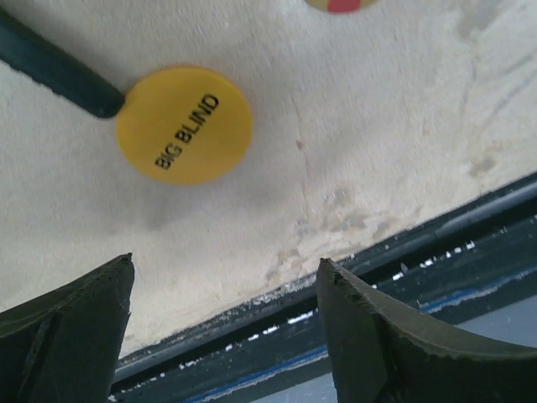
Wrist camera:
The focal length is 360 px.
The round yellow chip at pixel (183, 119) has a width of 1.8 inches.
